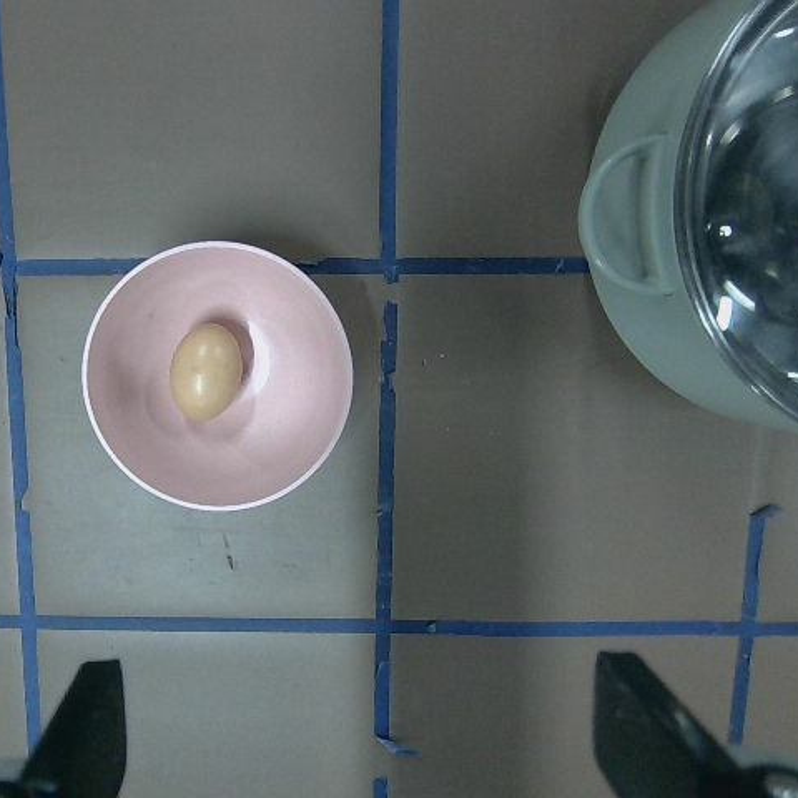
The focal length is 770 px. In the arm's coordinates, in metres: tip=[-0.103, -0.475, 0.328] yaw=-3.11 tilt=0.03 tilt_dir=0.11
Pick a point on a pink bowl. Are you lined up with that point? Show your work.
Pink bowl: pixel (235, 461)
Spot straight below the gripper: (332, 453)
Offset right in the picture ≈ -0.058 m
Offset up in the picture ≈ -0.012 m
Picture right, in the arm's axes = (cos(yaw), sin(yaw)) = (cos(-3.11), sin(-3.11)) = (-1.000, -0.032)
Picture up, in the arm's axes = (-sin(yaw), cos(yaw)) = (0.032, -1.000)
Move = offset right × picture right + offset up × picture up = -0.058 × (-1.000, -0.032) + (-0.012) × (0.032, -1.000) = (0.058, 0.014) m
New position = tip + move = (-0.103, -0.475) + (0.058, 0.014) = (-0.045, -0.461) m
Distance to move = √(0.058² + 0.014²) = 0.060 m
Lined up (within 0.02 m)? 0.060 ≥ 0.02, so no
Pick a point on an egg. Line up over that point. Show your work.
Egg: pixel (206, 364)
Spot straight below the gripper: (332, 453)
Offset right in the picture ≈ -0.072 m
Offset up in the picture ≈ 0.047 m
Picture right, in the arm's axes = (cos(yaw), sin(yaw)) = (cos(-3.11), sin(-3.11)) = (-1.000, -0.032)
Picture up, in the arm's axes = (-sin(yaw), cos(yaw)) = (0.032, -1.000)
Move = offset right × picture right + offset up × picture up = -0.072 × (-1.000, -0.032) + 0.047 × (0.032, -1.000) = (0.074, -0.045) m
New position = tip + move = (-0.103, -0.475) + (0.074, -0.045) = (-0.029, -0.520) m
Distance to move = √(0.074² + (-0.045)²) = 0.087 m
Lined up before the move (within 0.02 m)? 0.087 ≥ 0.02, so no
